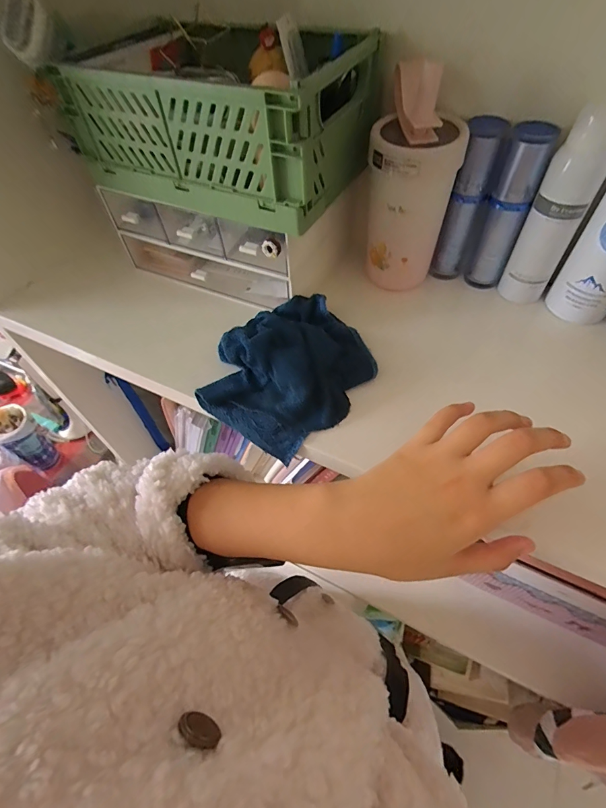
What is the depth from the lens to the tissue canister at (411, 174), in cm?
37.8
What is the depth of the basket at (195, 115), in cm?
36.2
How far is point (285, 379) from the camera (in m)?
0.33
